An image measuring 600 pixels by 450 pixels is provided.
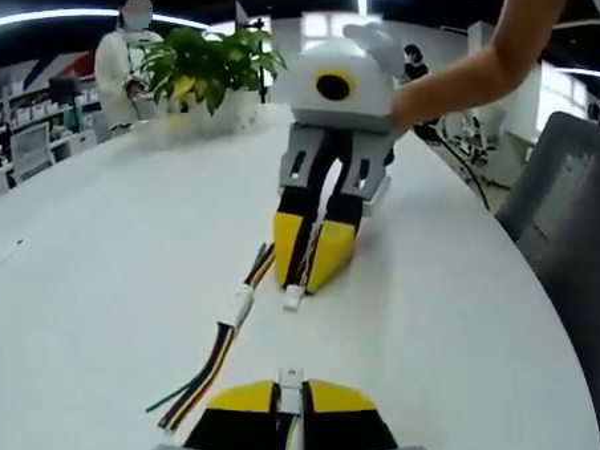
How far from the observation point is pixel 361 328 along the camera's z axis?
0.153 m

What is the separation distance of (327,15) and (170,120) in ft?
18.076

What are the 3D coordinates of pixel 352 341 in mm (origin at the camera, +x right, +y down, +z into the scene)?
(29, 64, 143)

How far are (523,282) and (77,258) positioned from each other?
417 millimetres

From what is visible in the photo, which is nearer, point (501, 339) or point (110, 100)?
point (501, 339)

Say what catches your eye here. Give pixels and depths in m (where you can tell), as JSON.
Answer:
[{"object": "spare cable", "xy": [221, 344]}, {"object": "small white connector", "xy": [291, 377], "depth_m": 0.117}, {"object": "white bench", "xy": [72, 320], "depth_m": 0.142}]

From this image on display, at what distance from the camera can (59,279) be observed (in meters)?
0.180

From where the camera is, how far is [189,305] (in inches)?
6.52

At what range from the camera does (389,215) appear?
0.931ft

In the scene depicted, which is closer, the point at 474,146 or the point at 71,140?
the point at 71,140

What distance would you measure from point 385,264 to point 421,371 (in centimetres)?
9.6

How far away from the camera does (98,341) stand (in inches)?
5.14

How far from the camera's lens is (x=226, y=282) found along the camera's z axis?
188 mm

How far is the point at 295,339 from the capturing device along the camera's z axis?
0.146m

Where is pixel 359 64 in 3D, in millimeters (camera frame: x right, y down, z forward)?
(39, -108, 161)

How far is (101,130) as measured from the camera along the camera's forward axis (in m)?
2.399

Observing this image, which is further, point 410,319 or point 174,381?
point 410,319

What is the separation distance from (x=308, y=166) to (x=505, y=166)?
3871 mm
